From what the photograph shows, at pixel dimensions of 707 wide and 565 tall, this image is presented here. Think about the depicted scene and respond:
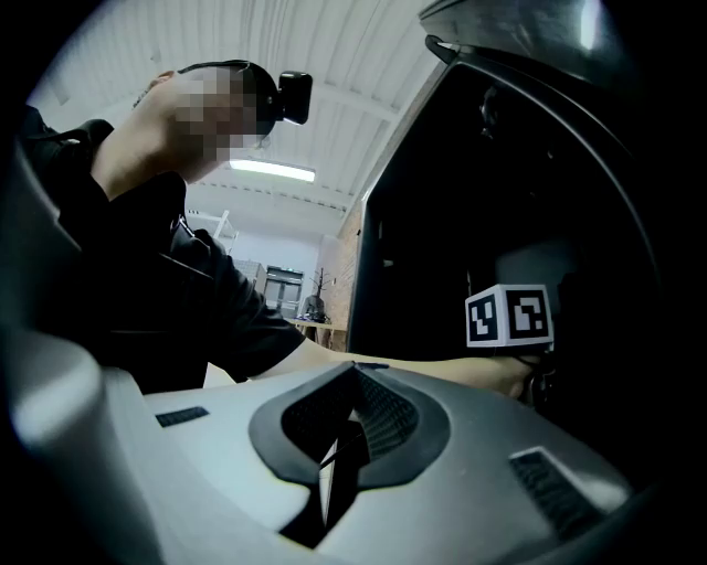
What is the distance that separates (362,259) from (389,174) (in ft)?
0.580

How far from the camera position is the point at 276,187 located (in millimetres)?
2456

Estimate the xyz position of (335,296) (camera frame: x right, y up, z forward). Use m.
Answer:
(-0.261, -0.235, 2.280)

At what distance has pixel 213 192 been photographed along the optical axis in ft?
7.675

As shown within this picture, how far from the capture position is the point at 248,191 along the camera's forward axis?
2.540 m

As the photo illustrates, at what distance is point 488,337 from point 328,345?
222.0 centimetres

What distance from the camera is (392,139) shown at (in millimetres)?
1218

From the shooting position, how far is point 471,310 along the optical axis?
0.185 m

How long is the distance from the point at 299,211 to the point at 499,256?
3092 millimetres

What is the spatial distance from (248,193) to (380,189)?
10.771 ft

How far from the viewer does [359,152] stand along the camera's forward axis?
1.876m

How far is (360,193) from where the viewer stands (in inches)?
78.83

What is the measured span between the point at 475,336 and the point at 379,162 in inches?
71.70

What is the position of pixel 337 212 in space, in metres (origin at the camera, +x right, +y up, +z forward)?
(-0.313, 1.264, 2.999)

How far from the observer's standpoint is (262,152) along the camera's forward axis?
1841 mm

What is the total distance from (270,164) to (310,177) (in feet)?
1.721

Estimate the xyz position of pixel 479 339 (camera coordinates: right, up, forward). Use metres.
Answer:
(0.145, -0.069, 0.159)

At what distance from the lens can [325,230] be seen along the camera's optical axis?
302.0 centimetres

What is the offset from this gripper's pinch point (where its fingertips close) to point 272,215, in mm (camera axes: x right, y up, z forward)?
(-1472, 1206, 2621)
